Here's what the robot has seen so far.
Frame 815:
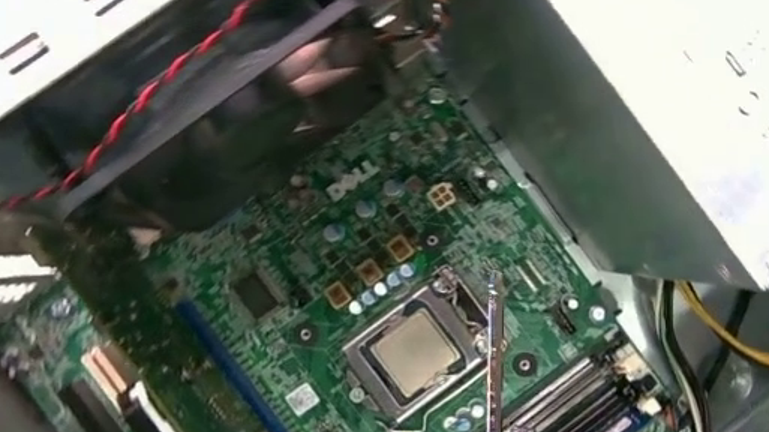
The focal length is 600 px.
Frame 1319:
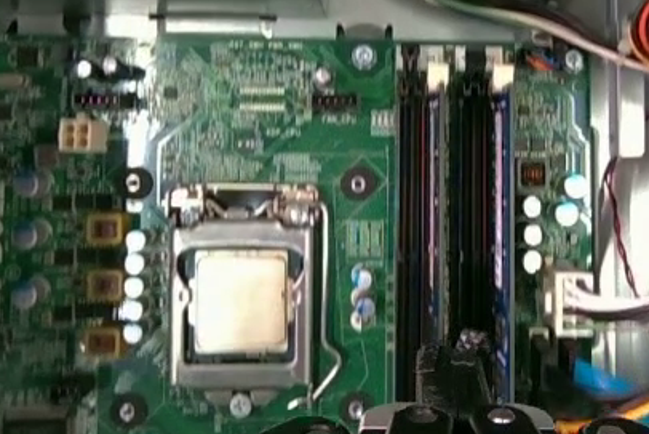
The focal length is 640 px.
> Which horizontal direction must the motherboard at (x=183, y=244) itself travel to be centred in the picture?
right
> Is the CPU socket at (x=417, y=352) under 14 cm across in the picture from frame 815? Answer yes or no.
Yes.
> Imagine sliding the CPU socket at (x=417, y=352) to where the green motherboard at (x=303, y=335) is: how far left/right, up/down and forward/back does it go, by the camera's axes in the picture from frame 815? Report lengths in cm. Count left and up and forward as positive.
(+5.5, +0.8, +0.3)
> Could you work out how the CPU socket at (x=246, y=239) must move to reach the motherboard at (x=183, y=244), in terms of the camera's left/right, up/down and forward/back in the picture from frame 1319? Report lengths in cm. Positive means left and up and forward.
(+2.1, -0.1, -0.1)
